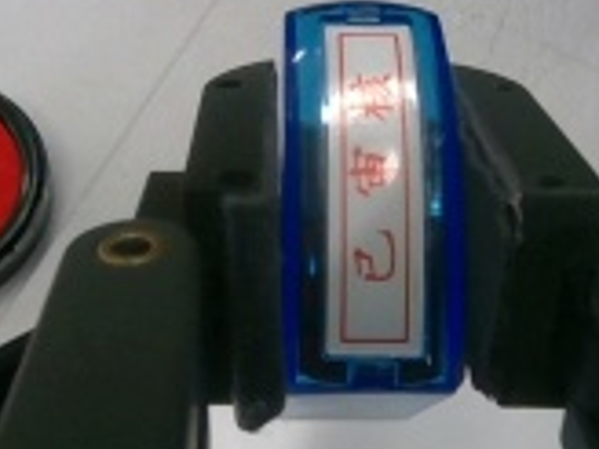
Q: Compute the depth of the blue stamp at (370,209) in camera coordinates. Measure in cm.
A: 9.7
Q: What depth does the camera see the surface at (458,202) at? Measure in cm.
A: 9.7
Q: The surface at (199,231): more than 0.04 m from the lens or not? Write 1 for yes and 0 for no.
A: 1
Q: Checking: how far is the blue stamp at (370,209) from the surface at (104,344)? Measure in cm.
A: 4.1
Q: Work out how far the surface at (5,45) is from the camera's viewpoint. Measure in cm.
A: 24.4
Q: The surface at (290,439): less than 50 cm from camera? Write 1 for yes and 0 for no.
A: 1
